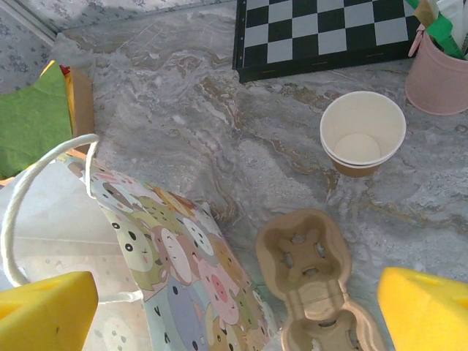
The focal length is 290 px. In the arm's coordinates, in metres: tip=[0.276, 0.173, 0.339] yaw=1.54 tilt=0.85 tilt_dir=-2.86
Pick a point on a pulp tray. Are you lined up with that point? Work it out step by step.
Pulp tray: at (311, 278)
Spot straight below the gripper: (316, 281)
Error right in the picture ≈ -0.008 m
Error up in the picture ≈ 0.004 m
Picture right, in the arm's axes = (cos(yaw), sin(yaw)) = (cos(1.54), sin(1.54)) = (0.031, 1.000)
Picture up, in the arm's axes = (-sin(yaw), cos(yaw)) = (-1.000, 0.031)
Move = error right × picture right + error up × picture up = -0.008 × (0.031, 1.000) + 0.004 × (-1.000, 0.031) = (-0.004, -0.008) m
Target = tip + move = (0.276, 0.173) + (-0.004, -0.008) = (0.272, 0.165) m
Length of the move = √((-0.004)² + (-0.008)²) = 0.009 m
Lined up (within 0.02 m)? 0.009 < 0.02, so yes
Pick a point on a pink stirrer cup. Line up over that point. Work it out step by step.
Pink stirrer cup: at (439, 73)
Spot straight below the gripper: (316, 281)
Error right in the picture ≈ 0.165 m
Error up in the picture ≈ 0.219 m
Picture right, in the arm's axes = (cos(yaw), sin(yaw)) = (cos(1.54), sin(1.54)) = (0.031, 1.000)
Picture up, in the arm's axes = (-sin(yaw), cos(yaw)) = (-1.000, 0.031)
Move = error right × picture right + error up × picture up = 0.165 × (0.031, 1.000) + 0.219 × (-1.000, 0.031) = (-0.214, 0.172) m
Target = tip + move = (0.276, 0.173) + (-0.214, 0.172) = (0.062, 0.345) m
Length of the move = √((-0.214)² + 0.172²) = 0.275 m
Lined up already (within 0.02 m)? 0.275 ≥ 0.02, so no
